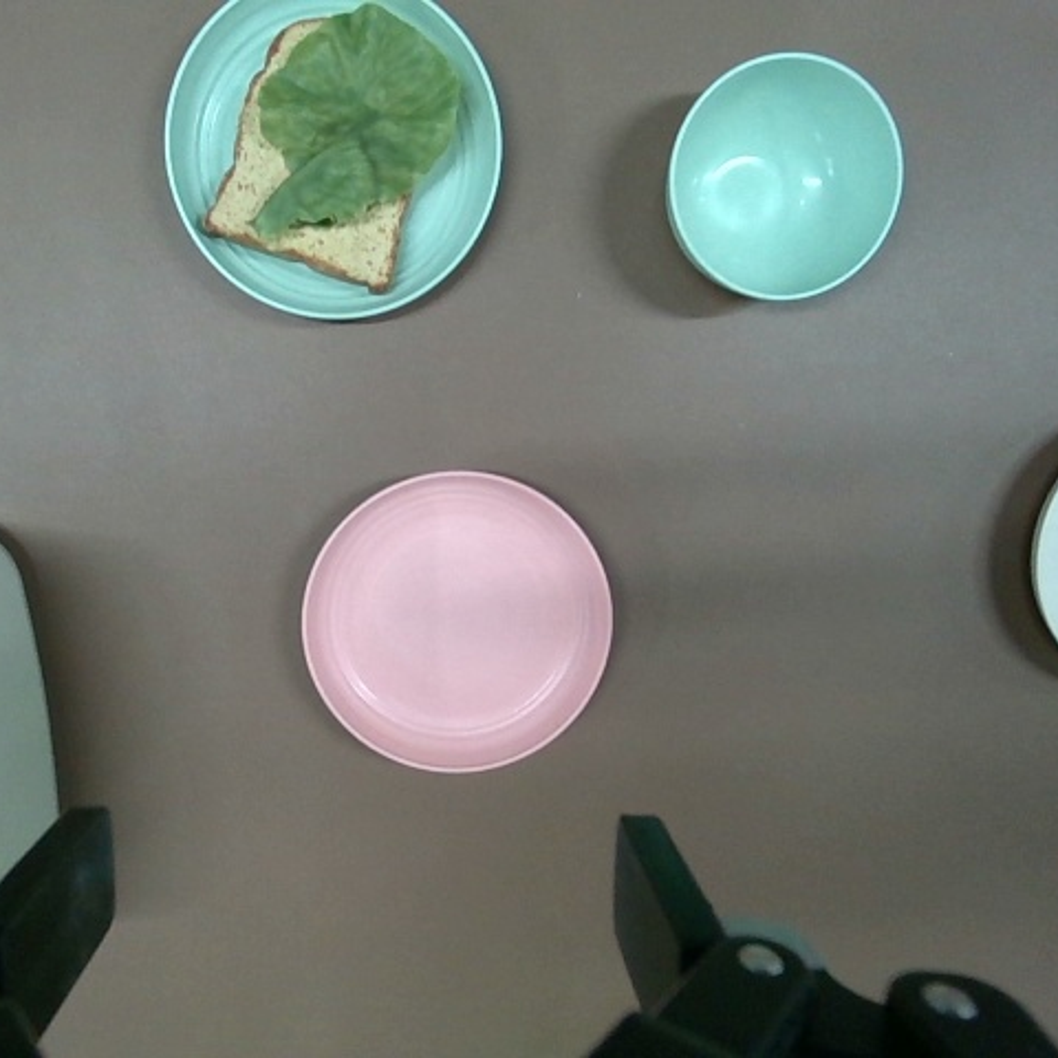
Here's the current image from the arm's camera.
- Would cropping away the left half of this picture keep the part of the blue plate at x=223, y=60 in view?
= no
- Hit the blue plate at x=223, y=60 from its right side, as seen in the image: would it move toward the picture's middle?
= no
